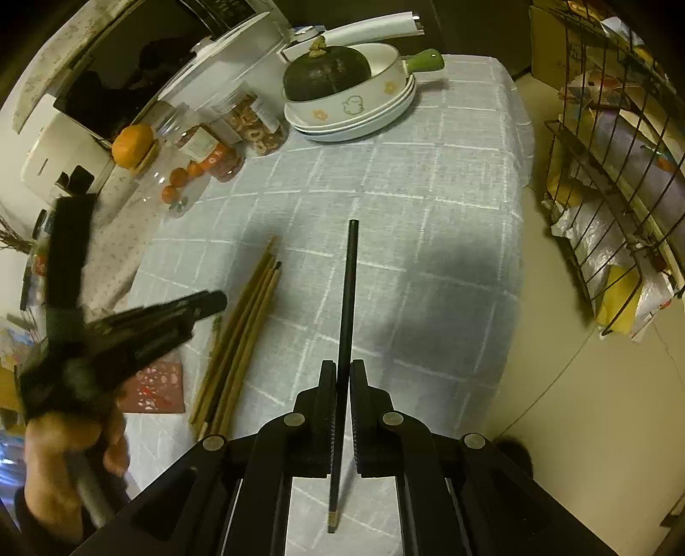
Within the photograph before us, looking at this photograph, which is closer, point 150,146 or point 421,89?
point 421,89

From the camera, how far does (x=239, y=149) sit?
14.56 inches

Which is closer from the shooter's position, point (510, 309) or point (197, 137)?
point (510, 309)

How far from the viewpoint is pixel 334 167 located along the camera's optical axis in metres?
0.271

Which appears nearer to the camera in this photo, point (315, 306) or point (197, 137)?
point (315, 306)

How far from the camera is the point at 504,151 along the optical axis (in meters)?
0.195

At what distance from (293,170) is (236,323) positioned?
197 millimetres

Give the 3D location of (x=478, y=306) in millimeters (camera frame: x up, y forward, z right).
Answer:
(-4, 181, 101)

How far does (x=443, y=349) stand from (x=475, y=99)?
0.969 feet

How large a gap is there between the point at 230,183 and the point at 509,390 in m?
0.556

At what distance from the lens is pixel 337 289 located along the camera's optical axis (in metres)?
0.232

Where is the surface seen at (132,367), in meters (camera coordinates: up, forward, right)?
(-0.032, 0.093, -0.101)

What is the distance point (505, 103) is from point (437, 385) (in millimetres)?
324

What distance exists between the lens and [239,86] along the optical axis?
0.753 ft

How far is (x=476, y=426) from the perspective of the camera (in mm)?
159

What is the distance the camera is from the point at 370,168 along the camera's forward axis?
0.251m

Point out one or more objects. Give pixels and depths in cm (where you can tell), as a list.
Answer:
- black chopstick (348, 299)
- wire rack (607, 170)
- grey checked tablecloth (428, 213): 21.4 cm
- red patterned mat (156, 387): 24.7 cm
- dark squash (329, 72)

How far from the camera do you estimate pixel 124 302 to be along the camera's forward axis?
2.103ft
